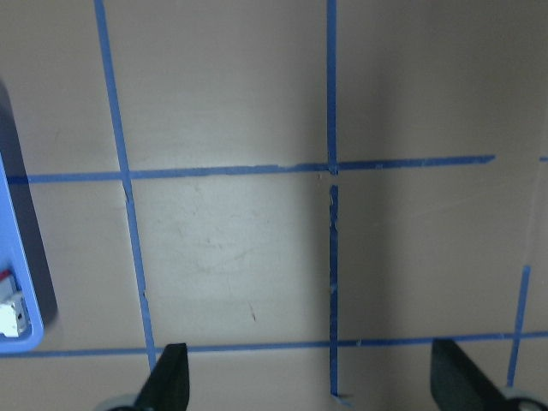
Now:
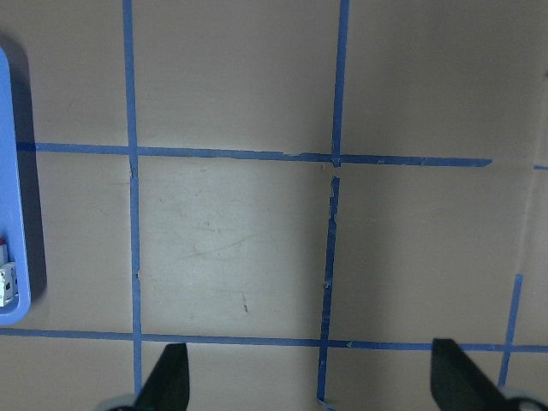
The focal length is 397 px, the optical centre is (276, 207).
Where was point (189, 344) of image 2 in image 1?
[201, 353]
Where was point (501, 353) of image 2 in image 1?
[510, 340]
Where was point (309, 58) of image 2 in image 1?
[297, 65]
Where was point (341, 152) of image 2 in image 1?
[337, 160]
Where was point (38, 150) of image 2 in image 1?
[31, 182]
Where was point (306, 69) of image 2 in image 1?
[295, 77]
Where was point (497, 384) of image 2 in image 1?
[507, 370]
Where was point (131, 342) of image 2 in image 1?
[145, 355]
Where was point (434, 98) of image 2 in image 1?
[432, 96]
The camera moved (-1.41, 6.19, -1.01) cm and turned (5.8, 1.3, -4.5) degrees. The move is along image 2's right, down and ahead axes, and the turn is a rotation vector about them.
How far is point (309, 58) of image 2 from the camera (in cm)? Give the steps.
Match in image 1: (297, 65)
Lens distortion: small
Without the rotation = (297, 65) rotated by (-5.8, -1.3, 4.5) degrees = (297, 111)
Parallax in y = 111 − 58 = 53 px
Pixels from centre = 111 − 207 = -96 px
Depth = (focal length × move down − pixels from centre × move ahead) ÷ parallax = (397 × 6.19 − (-96) × (-1.01)) ÷ 53 = (2457.43 − 96.96) ÷ 53 = 2360.47 ÷ 53 = 44.5 cm
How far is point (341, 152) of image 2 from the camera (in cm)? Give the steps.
Match in image 1: (337, 160)
Lens distortion: small
Without the rotation = (337, 160) rotated by (-5.8, -1.3, 4.5) degrees = (329, 205)
Parallax in y = 205 − 152 = 53 px
Pixels from centre = 205 − 207 = -2 px
Depth = (focal length × move down − pixels from centre × move ahead) ÷ parallax = (397 × 6.19 − (-2) × (-1.01)) ÷ 53 = (2457.43 − 2.02) ÷ 53 = 2455.41 ÷ 53 = 46.3 cm
